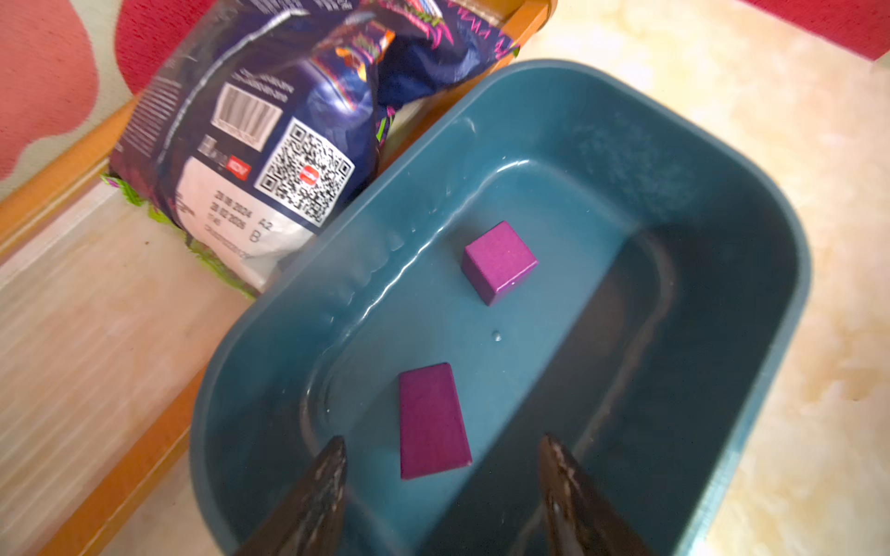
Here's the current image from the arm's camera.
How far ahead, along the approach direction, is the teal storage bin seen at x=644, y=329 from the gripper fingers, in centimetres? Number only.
8.4

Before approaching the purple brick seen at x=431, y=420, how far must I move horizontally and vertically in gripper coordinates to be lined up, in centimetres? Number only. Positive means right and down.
-0.4, 3.3

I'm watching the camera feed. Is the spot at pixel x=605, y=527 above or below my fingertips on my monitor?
below

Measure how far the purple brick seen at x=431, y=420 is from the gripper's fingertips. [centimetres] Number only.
4.9

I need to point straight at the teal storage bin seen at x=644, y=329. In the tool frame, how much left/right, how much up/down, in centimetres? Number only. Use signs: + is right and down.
11.9, 2.1

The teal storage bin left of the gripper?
no

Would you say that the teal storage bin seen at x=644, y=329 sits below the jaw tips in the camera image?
no

